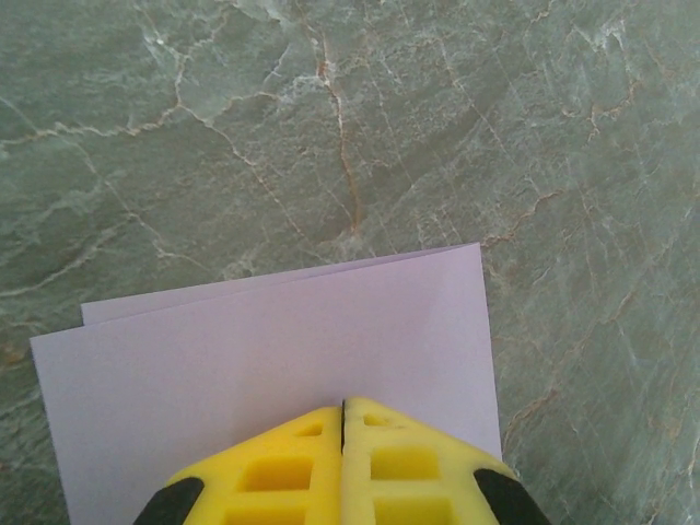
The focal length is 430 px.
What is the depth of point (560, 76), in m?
0.14
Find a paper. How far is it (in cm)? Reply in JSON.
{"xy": [156, 391], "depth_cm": 7.5}
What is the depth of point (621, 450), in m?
0.16
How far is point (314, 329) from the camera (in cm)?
9.1
